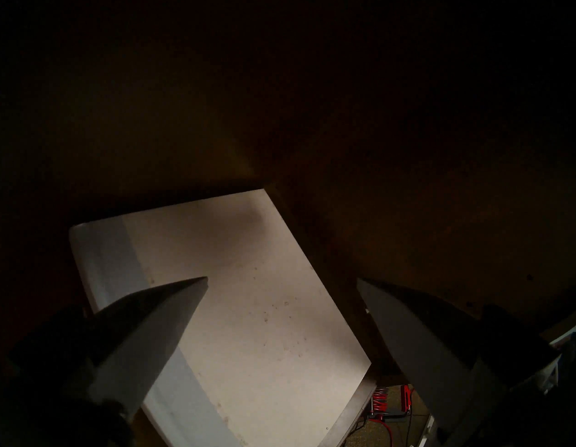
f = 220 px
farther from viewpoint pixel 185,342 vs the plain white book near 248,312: The plain white book near 248,312.
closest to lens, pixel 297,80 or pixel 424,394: Pixel 424,394.
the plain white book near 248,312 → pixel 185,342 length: 54 mm.
